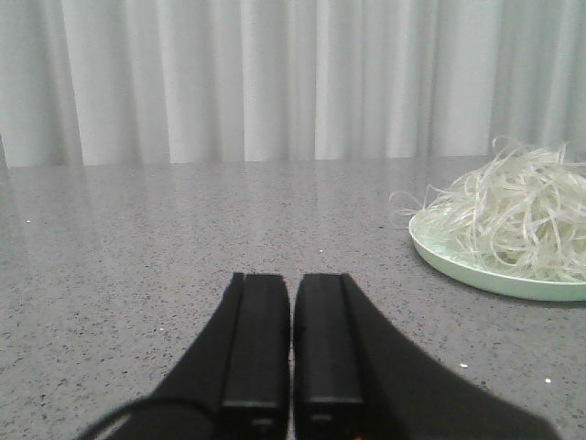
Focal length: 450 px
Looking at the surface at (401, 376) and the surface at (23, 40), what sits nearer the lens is the surface at (401, 376).
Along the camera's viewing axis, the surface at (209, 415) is 2.6 inches out.
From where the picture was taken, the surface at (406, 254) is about 16.1 inches away.
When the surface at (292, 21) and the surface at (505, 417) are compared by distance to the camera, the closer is the surface at (505, 417).
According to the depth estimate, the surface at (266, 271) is 15.0 inches from the camera.
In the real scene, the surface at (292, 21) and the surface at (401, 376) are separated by 29.2 inches, point to point.
